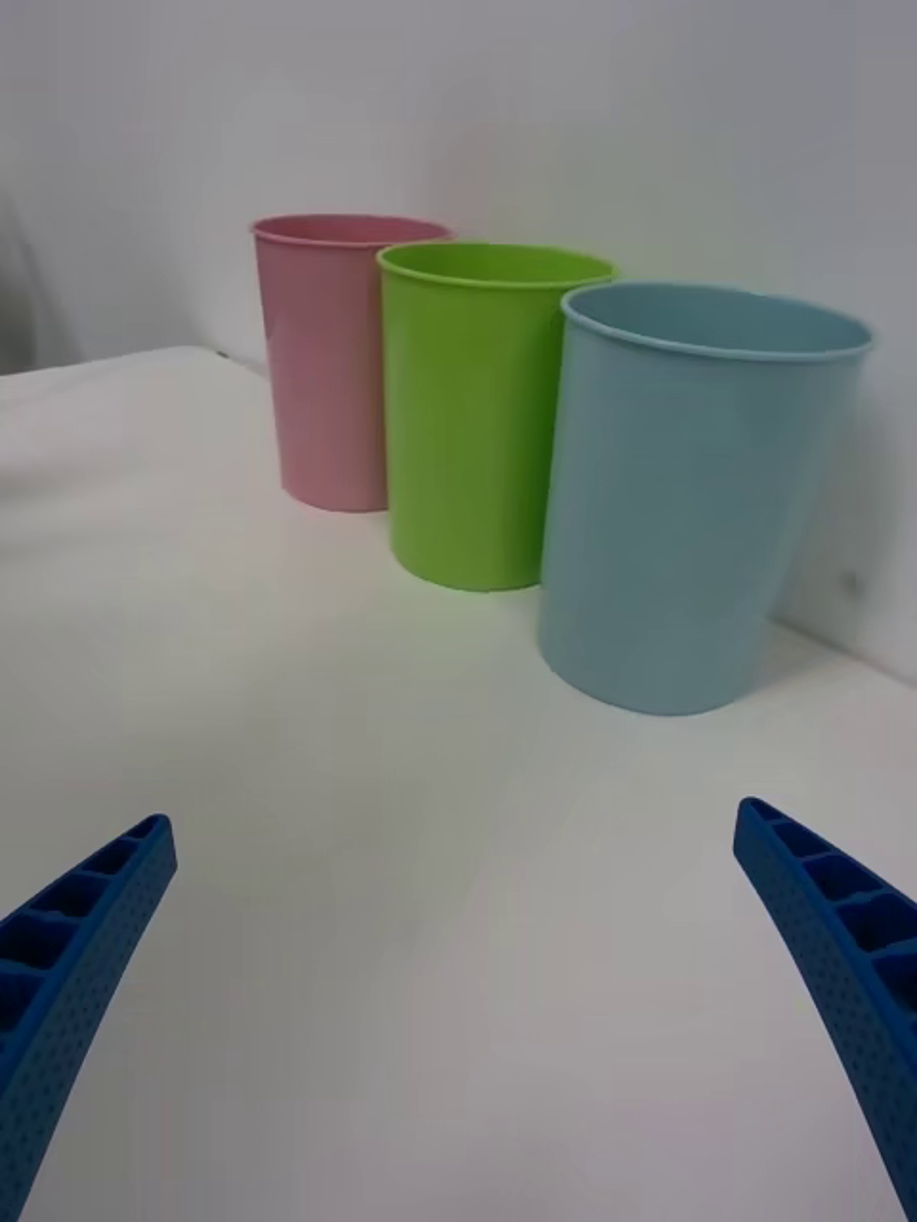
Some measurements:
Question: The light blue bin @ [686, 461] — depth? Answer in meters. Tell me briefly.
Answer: The estimated depth of the light blue bin @ [686, 461] from the camera is 0.374 m.

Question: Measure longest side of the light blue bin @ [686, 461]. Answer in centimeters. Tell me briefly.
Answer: Measured end to end, the light blue bin @ [686, 461] is approximately 26.5 cm.

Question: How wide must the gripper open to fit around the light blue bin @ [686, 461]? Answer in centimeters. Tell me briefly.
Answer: The width across the light blue bin @ [686, 461] works out to 14.1 cm.

